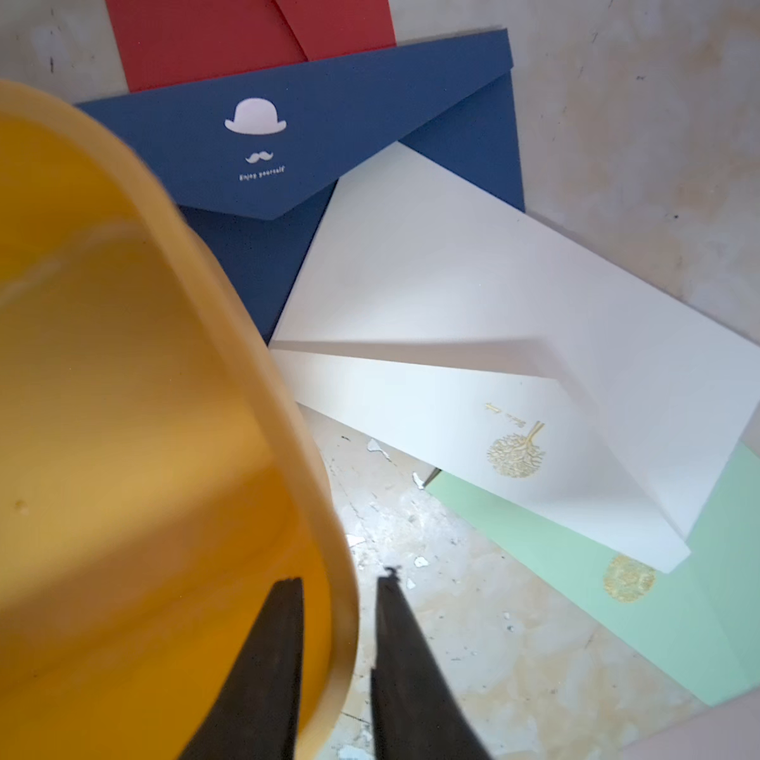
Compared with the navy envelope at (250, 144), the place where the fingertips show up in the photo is lower.
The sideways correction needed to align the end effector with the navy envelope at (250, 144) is 3.1 cm left.
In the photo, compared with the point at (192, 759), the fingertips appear higher.
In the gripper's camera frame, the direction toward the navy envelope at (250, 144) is up.
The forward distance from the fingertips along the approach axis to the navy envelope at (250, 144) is 12.3 cm.
